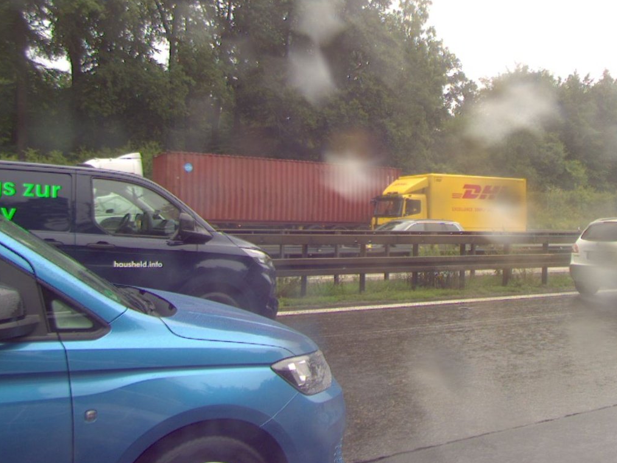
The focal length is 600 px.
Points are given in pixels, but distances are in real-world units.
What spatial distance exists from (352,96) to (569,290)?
37.2 m

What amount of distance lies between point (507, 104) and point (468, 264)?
212 feet

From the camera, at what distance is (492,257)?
13.4m

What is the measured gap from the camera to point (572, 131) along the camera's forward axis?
240 ft

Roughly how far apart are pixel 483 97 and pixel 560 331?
6902 centimetres

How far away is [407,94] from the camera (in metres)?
61.7

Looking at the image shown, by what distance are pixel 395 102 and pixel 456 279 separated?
5044 cm

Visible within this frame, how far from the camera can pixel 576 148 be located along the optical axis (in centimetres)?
7423

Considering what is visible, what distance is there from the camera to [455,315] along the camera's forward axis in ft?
42.5

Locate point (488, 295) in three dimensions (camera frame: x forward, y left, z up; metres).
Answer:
(11.65, -3.53, -1.20)

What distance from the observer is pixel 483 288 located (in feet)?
42.1

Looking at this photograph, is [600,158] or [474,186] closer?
[474,186]

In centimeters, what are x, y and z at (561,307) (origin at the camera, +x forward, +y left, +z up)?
(1159, -496, -142)

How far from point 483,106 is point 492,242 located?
6558 centimetres

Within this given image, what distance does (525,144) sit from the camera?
65.4 metres

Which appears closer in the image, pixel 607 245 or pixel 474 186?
pixel 607 245

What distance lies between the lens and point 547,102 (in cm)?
7213

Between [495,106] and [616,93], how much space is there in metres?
18.5

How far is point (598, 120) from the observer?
77371 millimetres

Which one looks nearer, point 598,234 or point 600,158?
point 598,234

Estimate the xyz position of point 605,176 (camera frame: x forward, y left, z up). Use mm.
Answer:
(77304, -39096, 6875)

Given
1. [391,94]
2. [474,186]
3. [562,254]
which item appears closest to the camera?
[562,254]

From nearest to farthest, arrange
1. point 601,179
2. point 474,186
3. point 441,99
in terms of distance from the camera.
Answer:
point 474,186
point 441,99
point 601,179
